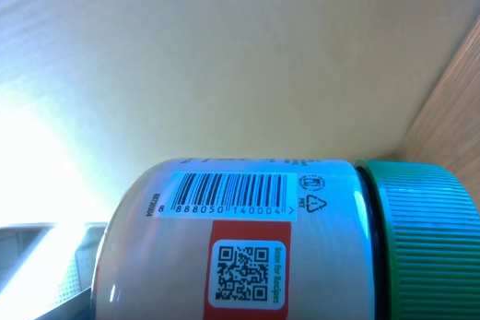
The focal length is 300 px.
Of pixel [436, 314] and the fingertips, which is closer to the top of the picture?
the fingertips
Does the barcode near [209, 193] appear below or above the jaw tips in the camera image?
above
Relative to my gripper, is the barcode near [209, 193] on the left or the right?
left
